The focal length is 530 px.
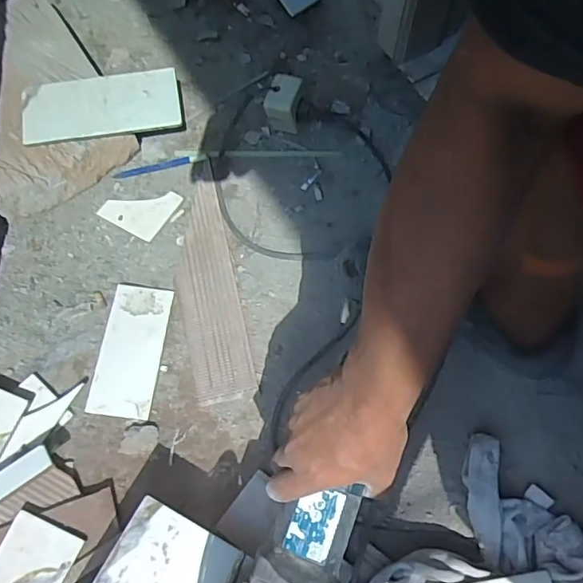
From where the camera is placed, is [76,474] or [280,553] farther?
[76,474]

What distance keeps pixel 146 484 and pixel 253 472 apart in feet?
0.400

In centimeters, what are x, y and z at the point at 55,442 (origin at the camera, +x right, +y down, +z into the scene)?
(-27.3, 17.4, 61.0)

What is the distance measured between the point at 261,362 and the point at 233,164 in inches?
11.83

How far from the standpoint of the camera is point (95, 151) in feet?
2.300

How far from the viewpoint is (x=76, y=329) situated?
0.664 m

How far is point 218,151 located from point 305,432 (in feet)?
1.602

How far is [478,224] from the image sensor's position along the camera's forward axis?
327 millimetres

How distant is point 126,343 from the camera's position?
0.662m

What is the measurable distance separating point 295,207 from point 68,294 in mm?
324

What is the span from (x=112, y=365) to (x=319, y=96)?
1.604 feet

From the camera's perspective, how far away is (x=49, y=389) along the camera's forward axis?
0.627 meters

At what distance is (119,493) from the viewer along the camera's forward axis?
0.595 metres

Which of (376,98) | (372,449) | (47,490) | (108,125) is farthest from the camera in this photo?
(376,98)

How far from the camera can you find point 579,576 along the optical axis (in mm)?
503

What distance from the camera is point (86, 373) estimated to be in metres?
0.647

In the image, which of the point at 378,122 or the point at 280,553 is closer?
the point at 280,553

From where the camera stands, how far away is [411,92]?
73.1 cm

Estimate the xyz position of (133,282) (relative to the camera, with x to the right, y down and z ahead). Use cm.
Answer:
(-21.0, -1.2, 70.3)

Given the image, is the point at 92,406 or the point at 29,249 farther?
the point at 29,249

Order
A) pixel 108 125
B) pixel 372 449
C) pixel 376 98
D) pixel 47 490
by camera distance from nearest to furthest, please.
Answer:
pixel 372 449 → pixel 47 490 → pixel 108 125 → pixel 376 98

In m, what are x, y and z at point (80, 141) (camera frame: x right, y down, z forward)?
(-0.275, -0.195, 0.687)

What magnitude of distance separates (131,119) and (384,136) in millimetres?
346
